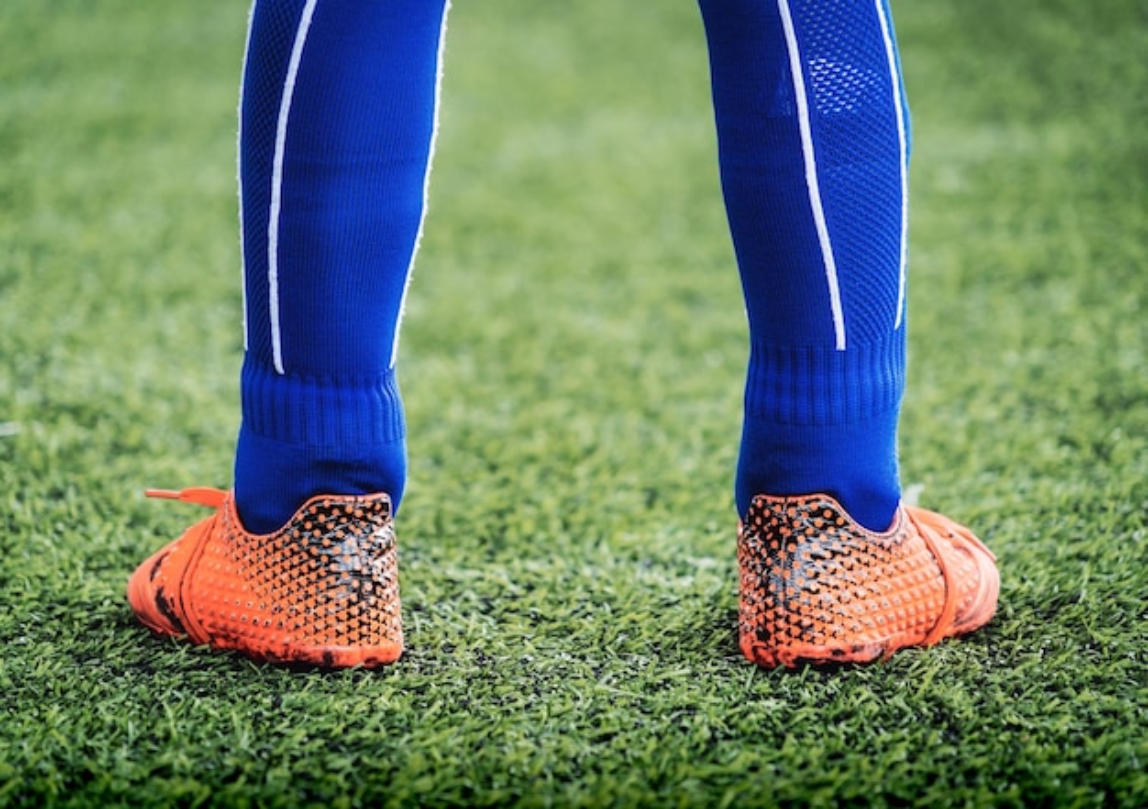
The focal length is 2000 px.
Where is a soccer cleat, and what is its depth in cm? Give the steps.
Location: (279, 584)
Edges: (129, 580), (397, 587)
Apparent size = √((397 − 129)² + (587 − 580)²) = 268 px
True size ≈ 12.4 cm
Depth = focal length × true size ÷ apparent size = 2000 × 12.4 ÷ 268 = 92.5 cm
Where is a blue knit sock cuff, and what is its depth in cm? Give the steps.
Location: (321, 408)
Edges: (242, 398), (402, 417)
Apparent size = √((402 − 242)² + (417 − 398)²) = 161 px
True size ≈ 7.3 cm
Depth = focal length × true size ÷ apparent size = 2000 × 7.3 ÷ 161 = 90.7 cm
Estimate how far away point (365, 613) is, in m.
0.927
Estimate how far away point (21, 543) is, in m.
1.091
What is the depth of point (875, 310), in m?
0.909
